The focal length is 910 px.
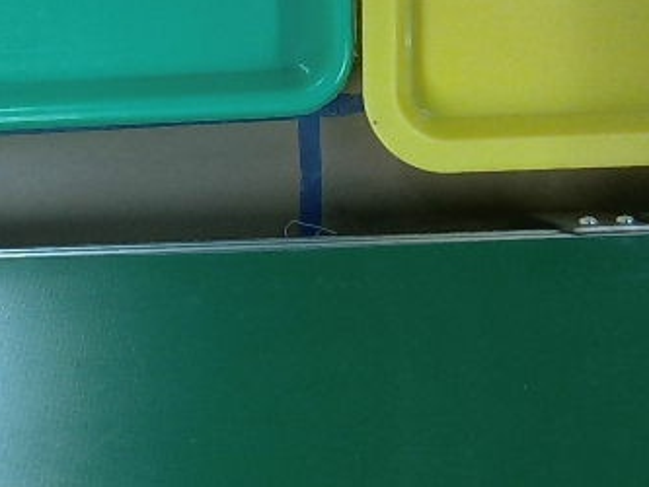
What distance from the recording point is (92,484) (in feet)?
1.242

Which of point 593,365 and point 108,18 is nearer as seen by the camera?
point 593,365

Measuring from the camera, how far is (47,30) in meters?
0.414

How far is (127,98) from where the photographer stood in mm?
402

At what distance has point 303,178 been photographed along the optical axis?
0.432 m

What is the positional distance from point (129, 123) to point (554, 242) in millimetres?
188

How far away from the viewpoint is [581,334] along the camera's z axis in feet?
1.242

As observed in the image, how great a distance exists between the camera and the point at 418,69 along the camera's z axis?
42.2cm

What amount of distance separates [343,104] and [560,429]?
0.174m

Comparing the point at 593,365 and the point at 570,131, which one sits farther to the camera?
the point at 570,131

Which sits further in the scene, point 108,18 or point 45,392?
point 108,18

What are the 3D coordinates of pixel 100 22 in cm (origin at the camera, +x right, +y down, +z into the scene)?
(-10.2, -10.1, 41.5)

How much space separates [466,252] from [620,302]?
0.066 meters

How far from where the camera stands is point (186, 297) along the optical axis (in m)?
0.368

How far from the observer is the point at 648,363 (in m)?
0.382

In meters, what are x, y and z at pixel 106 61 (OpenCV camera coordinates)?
(-0.101, -0.084, 0.417)

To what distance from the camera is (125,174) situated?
428 millimetres

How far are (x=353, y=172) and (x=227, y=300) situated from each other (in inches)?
3.95

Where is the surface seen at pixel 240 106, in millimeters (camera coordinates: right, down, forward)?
(-37, -60, 401)

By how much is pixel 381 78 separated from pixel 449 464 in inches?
6.57

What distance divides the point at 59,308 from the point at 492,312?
17.7 centimetres
